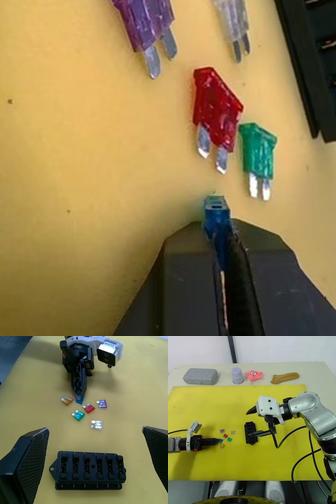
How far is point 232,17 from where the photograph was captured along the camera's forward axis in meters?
0.146

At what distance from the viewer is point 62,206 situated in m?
0.076

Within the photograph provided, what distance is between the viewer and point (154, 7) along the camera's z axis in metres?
0.105

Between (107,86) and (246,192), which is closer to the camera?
(107,86)

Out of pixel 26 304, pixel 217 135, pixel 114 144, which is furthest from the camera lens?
pixel 217 135

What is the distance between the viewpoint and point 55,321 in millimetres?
70

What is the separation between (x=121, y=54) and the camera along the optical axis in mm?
98

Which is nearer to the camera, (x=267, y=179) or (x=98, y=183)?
(x=98, y=183)

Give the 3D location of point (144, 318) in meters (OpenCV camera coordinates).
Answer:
(-0.004, 0.023, 0.074)

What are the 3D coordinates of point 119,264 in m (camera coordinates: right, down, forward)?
(-0.008, 0.017, 0.083)

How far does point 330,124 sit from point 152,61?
0.133 m

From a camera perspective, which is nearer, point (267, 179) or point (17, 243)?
point (17, 243)

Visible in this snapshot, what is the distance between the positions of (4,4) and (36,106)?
0.016 meters

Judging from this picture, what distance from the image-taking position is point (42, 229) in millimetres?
72

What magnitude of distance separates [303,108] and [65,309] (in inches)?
6.59

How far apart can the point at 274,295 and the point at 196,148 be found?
0.177 ft

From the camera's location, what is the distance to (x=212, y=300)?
0.070m

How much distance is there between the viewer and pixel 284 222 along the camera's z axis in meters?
0.162

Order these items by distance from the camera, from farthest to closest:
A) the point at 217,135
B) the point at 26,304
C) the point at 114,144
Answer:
the point at 217,135 > the point at 114,144 > the point at 26,304

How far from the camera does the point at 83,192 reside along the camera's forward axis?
8.0cm

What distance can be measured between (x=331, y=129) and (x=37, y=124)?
0.169 meters

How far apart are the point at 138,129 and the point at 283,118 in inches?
3.91

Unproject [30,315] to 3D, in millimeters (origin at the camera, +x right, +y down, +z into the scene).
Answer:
(-19, 21, 67)
